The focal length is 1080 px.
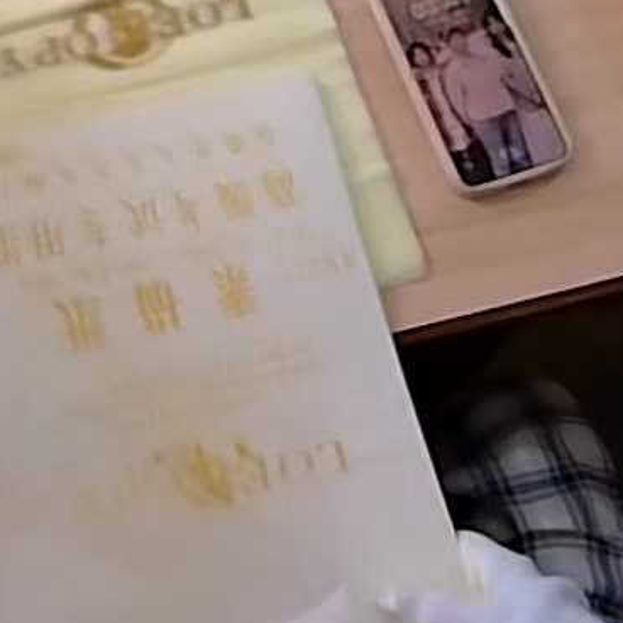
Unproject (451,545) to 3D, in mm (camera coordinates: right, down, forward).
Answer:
(78, 132, 604)

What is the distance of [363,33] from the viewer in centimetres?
71.6

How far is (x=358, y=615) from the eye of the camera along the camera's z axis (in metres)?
0.57

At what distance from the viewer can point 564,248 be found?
691mm

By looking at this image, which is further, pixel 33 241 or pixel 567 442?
pixel 567 442

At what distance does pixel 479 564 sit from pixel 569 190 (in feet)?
0.83

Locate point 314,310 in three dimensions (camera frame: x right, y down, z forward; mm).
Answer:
(1, 0, 655)

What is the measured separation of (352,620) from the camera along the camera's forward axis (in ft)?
1.88

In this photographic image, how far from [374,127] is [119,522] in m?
0.30

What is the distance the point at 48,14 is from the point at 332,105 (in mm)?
195

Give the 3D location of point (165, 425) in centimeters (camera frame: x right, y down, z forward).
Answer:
(-8.4, 6.6, 61.6)

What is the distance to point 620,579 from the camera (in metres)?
0.68

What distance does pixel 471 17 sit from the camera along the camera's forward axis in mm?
719

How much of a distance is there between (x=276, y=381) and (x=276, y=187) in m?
0.12

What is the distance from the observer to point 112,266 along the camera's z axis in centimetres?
64.5

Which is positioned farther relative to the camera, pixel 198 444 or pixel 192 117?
pixel 192 117

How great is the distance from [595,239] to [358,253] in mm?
153

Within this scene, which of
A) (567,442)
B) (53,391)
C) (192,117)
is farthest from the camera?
(567,442)

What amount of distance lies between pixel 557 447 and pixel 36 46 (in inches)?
17.39

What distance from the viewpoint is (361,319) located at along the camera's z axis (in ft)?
2.15

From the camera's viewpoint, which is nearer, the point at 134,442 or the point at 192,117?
the point at 134,442

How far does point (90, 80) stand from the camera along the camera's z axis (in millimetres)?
690

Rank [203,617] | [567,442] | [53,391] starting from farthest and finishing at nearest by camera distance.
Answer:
[567,442], [53,391], [203,617]
